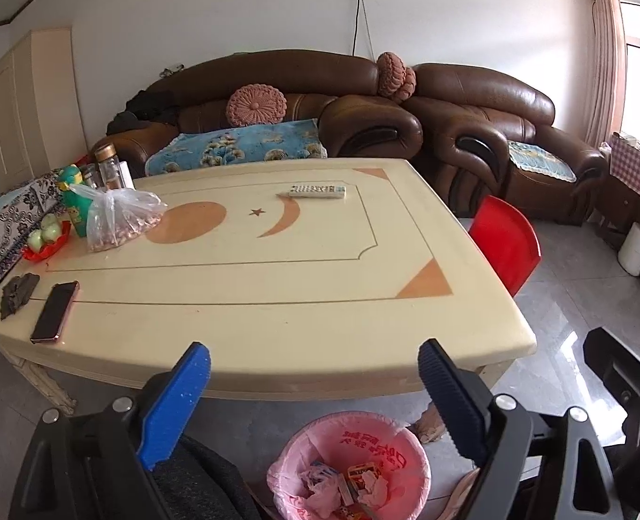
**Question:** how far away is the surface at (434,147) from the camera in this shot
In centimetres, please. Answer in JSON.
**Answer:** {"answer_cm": 133.6}

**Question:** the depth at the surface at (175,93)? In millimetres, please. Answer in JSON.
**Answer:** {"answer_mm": 1603}

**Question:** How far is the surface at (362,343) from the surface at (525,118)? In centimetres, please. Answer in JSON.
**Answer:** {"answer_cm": 237.2}

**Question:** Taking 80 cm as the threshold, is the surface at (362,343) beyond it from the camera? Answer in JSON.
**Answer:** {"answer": false}

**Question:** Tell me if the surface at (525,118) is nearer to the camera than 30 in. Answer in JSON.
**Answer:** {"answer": false}

